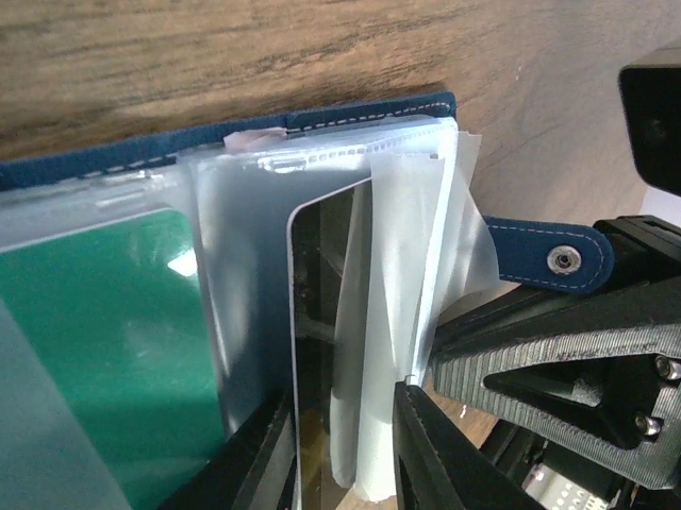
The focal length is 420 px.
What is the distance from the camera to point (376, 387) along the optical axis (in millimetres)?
108

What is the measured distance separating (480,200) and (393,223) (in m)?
0.072

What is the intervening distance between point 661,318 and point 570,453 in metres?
0.281

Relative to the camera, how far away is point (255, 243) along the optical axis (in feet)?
0.235

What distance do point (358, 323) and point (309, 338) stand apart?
1.3cm

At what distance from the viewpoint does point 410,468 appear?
0.270ft

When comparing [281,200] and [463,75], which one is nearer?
[281,200]

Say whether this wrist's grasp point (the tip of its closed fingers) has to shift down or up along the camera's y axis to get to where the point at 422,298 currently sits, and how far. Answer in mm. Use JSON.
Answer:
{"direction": "up", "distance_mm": 24}

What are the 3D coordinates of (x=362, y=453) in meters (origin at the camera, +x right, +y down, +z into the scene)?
(0.005, 0.053, 0.114)

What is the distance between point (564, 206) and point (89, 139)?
0.785 ft

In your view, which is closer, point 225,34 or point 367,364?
point 225,34

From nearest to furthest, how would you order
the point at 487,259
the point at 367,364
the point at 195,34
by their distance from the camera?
1. the point at 195,34
2. the point at 367,364
3. the point at 487,259

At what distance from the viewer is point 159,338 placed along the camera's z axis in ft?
0.210

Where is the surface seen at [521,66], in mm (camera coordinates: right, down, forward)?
(60, -66, 141)

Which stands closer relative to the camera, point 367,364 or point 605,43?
point 367,364

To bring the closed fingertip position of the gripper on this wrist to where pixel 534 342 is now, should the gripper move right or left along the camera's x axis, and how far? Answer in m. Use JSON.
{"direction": "right", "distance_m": 0.054}

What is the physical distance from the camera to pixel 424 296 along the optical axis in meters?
0.113

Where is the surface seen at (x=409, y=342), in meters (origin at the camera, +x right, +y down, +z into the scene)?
(0.017, 0.023, 0.113)

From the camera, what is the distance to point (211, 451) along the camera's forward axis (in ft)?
0.256

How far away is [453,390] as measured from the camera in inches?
5.20

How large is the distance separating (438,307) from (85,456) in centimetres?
9.4

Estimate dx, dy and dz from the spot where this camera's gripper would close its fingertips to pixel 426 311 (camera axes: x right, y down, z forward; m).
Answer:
(0.022, -0.020, 0.023)

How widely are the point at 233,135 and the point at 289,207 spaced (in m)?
0.015

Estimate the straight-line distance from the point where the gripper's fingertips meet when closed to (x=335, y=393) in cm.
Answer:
1.1

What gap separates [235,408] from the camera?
0.081 metres

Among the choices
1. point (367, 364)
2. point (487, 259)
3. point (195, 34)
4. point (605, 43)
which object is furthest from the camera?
point (605, 43)

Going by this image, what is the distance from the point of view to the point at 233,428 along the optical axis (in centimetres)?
8.2
